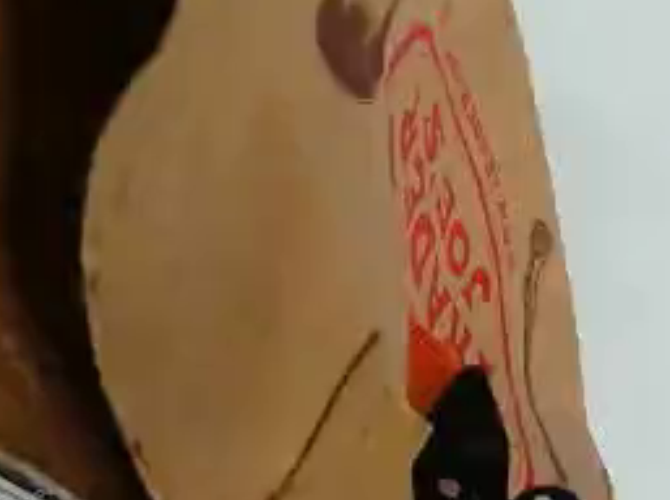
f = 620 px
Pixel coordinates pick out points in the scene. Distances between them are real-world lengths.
[request] How far is the spot at <653, 108> located from the spot at <655, 178>? Answer in a sentence.
[reply] Measured point to point, the spot at <653, 108> and the spot at <655, 178> are 63 mm apart.
[request] Estimate depth: the spot at <655, 178>. Answer in a sentence.
[reply] The distance between the camera and the spot at <655, 178> comes out to 530 mm.
[request] Depth to the spot at <653, 108>, please. Answer in a sentence.
[reply] In camera coordinates, the spot at <653, 108> has a depth of 512 mm.
[request] Looking at this photo, what's the depth of the spot at <567, 48>? Answer in a sentence.
[reply] The scene depth at the spot at <567, 48> is 500 mm.
[request] Say the depth of the spot at <653, 92>. Answer in a sentence.
[reply] In this image, the depth of the spot at <653, 92> is roughly 508 mm.
